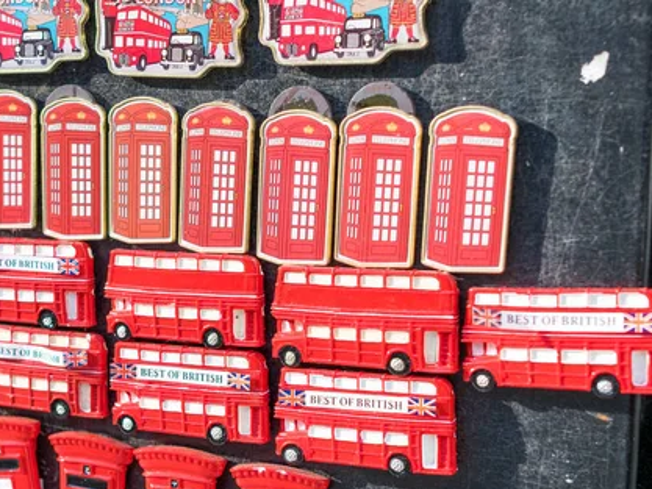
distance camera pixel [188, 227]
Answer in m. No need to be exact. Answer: 0.52
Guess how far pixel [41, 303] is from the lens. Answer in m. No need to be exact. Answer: 0.54
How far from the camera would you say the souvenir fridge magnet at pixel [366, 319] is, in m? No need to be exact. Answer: 0.48
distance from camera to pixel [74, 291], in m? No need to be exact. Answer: 0.53
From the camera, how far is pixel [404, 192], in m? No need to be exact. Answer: 0.48
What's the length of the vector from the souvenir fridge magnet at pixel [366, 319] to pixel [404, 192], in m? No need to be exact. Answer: 0.05
